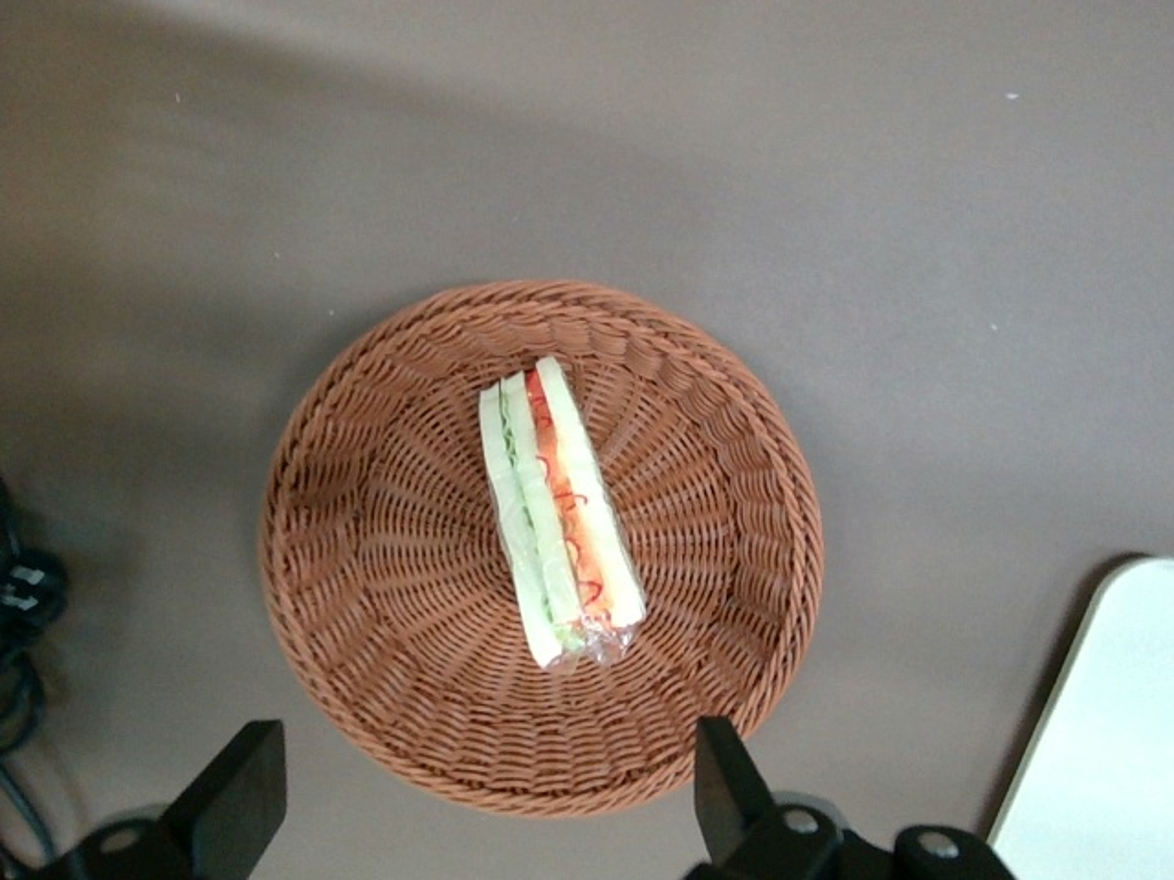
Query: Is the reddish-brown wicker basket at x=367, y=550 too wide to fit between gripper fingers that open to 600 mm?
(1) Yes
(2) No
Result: 2
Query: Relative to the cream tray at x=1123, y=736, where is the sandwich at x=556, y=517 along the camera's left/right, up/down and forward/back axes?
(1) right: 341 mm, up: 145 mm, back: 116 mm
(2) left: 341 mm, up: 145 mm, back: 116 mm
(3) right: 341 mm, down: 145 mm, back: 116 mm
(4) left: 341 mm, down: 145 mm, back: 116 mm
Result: 2
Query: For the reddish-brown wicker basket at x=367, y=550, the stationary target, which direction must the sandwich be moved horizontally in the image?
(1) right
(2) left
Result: 2
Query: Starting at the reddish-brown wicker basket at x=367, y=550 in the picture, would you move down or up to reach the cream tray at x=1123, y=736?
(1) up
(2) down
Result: 2
